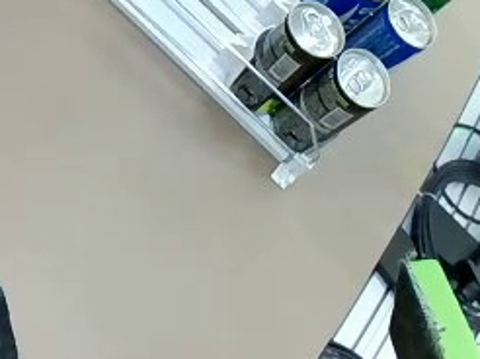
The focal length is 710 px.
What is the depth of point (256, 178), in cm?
62.4
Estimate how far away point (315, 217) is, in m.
0.627
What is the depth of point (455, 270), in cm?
81.3
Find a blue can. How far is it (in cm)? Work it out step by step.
Pixel: (399, 30)
Opposite edges: (375, 14), (414, 55)
Size in the image = √((414 − 375)² + (55 − 14)²) = 57 px
Actual size ≈ 4.8 cm
Depth = focal length × actual size ÷ size in the image = 710 × 4.8 ÷ 57 = 59.8 cm
